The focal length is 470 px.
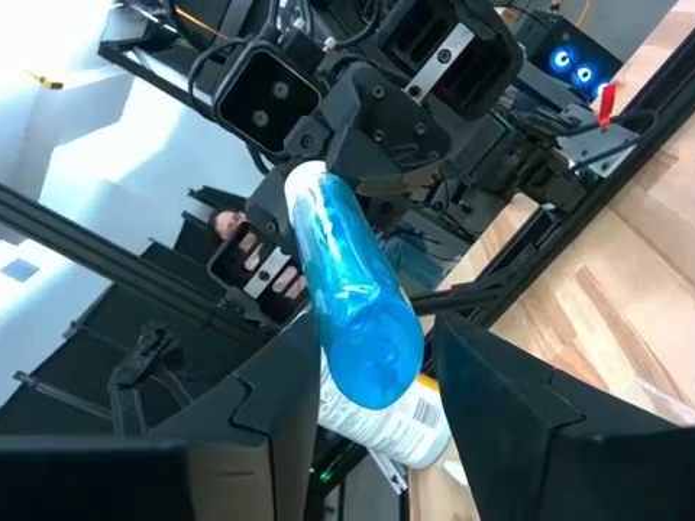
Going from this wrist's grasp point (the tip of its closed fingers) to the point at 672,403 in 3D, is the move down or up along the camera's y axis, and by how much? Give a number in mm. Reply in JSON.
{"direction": "down", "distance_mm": 80}

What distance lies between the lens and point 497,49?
0.216 metres

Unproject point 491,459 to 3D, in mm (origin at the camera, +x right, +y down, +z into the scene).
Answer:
(25, 35, 83)

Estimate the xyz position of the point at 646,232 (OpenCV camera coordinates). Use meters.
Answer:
(0.269, -0.025, 0.428)

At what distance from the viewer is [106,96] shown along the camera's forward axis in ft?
12.747

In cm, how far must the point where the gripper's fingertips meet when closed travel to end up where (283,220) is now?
12.2

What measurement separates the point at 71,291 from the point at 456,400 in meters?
4.223

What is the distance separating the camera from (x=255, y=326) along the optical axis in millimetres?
600

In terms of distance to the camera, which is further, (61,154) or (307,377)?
(61,154)

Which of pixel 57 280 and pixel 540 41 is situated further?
pixel 57 280

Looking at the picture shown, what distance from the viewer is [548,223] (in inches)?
21.09

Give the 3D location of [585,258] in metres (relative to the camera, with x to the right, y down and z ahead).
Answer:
(0.243, -0.002, 0.485)

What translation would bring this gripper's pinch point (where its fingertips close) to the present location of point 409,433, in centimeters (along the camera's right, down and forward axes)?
(5.9, 17.3, 41.3)

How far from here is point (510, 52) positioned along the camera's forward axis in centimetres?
21.3

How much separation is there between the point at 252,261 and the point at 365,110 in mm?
105

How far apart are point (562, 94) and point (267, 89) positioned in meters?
1.458

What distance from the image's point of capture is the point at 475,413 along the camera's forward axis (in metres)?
0.089

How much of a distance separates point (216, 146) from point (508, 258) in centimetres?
380.5

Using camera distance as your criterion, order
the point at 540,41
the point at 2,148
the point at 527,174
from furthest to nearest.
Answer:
the point at 2,148, the point at 540,41, the point at 527,174

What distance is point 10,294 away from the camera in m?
3.522

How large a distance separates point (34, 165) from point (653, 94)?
172.96 inches

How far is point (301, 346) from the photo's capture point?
0.287ft

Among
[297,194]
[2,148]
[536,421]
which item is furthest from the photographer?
[2,148]

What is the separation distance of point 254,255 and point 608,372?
31.0 centimetres

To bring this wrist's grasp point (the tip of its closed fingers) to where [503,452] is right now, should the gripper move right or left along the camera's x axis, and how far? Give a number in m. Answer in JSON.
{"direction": "right", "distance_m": 0.017}

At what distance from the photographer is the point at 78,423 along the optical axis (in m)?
2.268

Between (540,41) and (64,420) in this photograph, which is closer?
(540,41)
